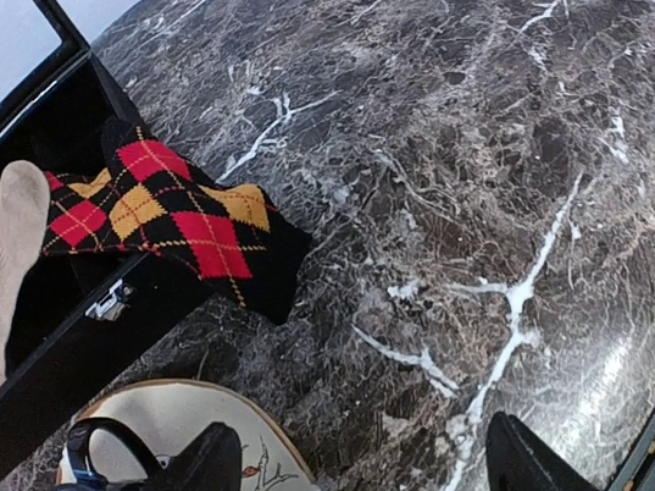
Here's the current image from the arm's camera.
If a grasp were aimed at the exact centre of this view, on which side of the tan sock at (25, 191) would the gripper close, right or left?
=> right
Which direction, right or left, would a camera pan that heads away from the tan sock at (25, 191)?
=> right
